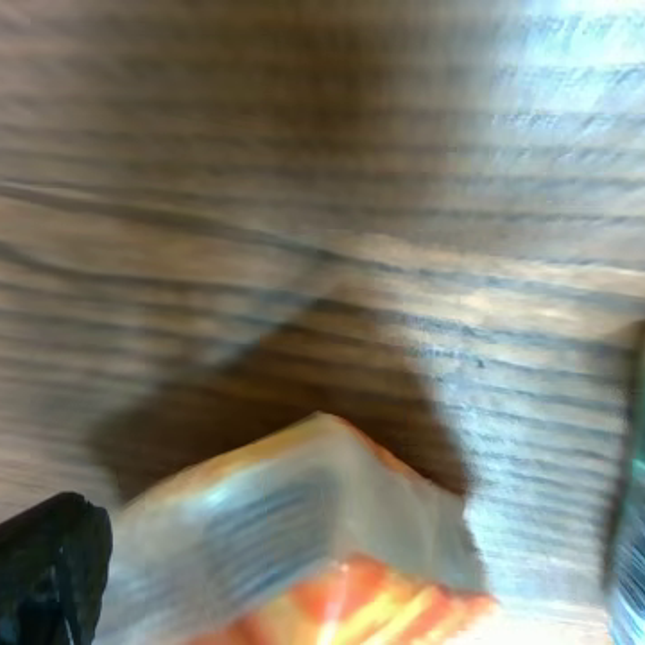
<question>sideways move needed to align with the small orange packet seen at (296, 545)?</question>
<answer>Left: 11 mm</answer>
